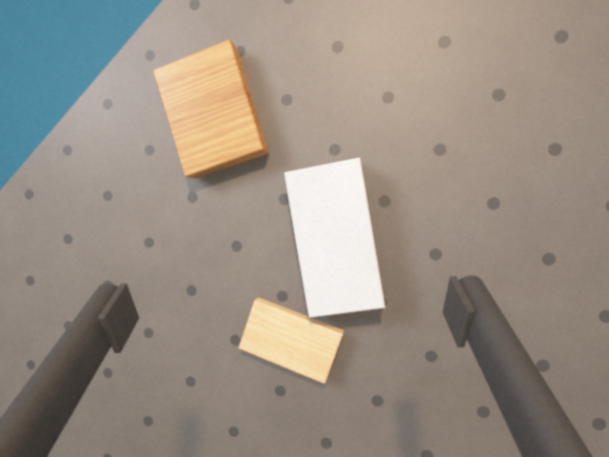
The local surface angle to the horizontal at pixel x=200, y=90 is 0 degrees.
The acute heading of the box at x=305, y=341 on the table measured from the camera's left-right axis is 19 degrees.
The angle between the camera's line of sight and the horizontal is 81 degrees.
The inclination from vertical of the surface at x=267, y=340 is 90 degrees.
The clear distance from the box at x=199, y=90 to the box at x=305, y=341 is 9.3cm.
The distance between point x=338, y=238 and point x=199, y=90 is 13.3cm.
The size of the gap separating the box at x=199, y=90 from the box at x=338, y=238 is 2.2cm.
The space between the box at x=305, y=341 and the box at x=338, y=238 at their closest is 0.6cm.
